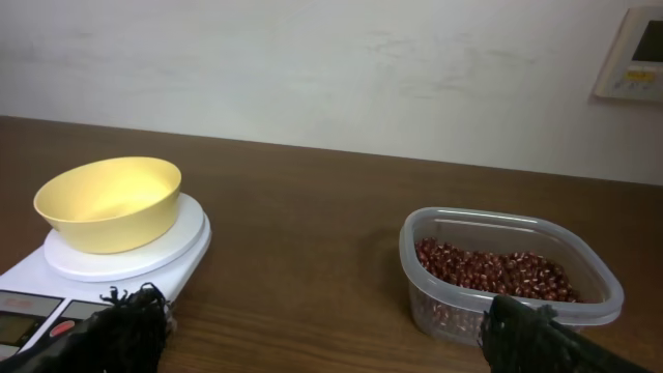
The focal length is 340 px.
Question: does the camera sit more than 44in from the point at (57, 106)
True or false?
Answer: False

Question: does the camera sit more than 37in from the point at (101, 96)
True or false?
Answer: False

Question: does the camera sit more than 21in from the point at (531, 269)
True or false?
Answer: False

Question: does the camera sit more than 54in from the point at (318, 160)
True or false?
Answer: False

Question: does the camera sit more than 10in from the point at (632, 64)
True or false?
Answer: True

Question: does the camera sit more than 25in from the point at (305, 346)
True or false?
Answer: False

